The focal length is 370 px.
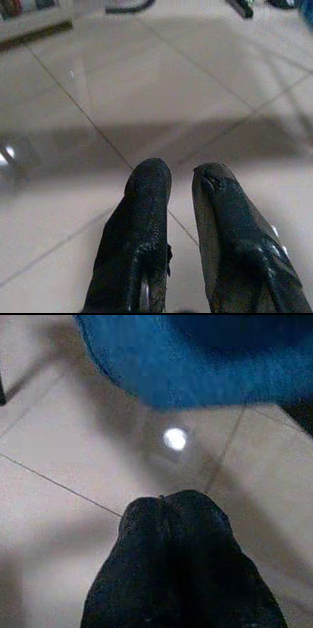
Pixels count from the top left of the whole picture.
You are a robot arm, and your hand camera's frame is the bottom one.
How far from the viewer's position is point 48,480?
34.93 inches

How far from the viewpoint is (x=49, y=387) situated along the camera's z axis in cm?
104.9

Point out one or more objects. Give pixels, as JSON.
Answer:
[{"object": "hanging denim", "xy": [229, 323]}]

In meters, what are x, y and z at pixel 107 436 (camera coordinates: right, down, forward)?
(-0.134, -0.093, 0.980)

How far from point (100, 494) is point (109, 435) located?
18.1 cm

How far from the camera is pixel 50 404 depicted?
39.84 inches

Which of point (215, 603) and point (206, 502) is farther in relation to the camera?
point (206, 502)

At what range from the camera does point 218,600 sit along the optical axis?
0.061m

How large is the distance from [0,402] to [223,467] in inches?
24.68

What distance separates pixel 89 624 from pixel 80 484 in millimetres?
849

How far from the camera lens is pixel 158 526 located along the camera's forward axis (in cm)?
7.7

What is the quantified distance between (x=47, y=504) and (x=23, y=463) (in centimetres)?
13.0

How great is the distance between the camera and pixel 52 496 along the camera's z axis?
86.6 centimetres

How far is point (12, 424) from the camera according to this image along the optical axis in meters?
0.954

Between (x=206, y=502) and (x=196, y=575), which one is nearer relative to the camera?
(x=196, y=575)

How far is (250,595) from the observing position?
0.203 ft

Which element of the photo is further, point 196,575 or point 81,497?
point 81,497

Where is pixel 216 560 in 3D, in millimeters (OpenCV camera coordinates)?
(11, 16, 67)
